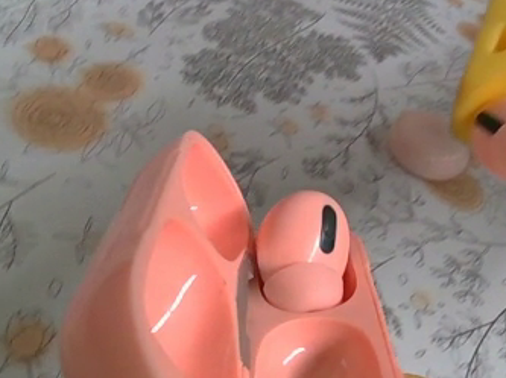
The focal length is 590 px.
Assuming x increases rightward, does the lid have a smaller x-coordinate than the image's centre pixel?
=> yes
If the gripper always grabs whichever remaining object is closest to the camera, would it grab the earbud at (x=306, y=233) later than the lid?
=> yes
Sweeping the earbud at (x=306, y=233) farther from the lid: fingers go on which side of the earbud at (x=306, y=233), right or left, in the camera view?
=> left
